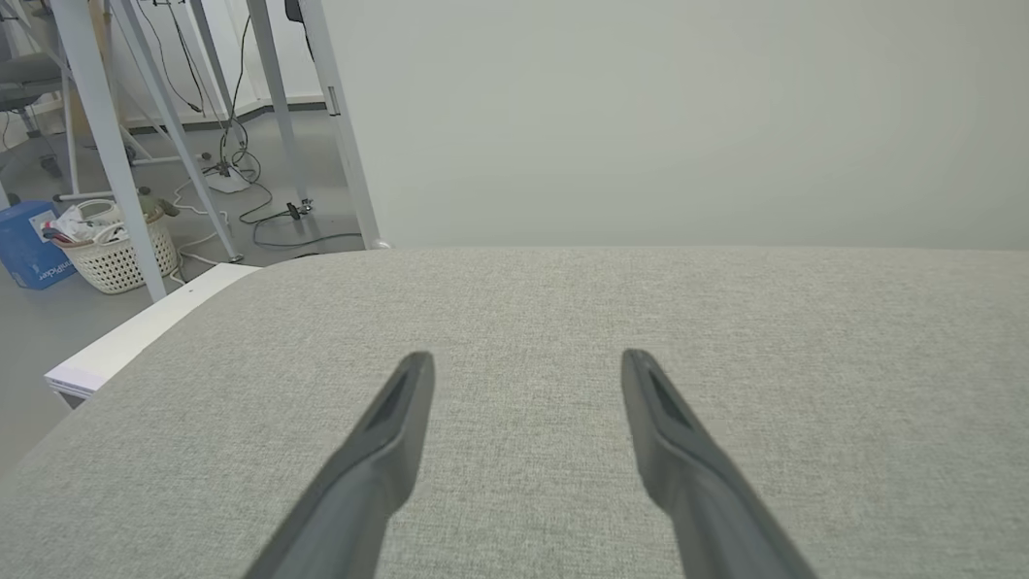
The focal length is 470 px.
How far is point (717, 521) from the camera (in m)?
0.07
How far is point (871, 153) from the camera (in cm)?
50.8
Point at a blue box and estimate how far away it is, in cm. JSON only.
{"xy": [36, 260], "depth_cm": 118.7}
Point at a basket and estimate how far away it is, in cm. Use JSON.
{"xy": [105, 260], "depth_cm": 110.6}
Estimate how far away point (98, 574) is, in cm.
18.9
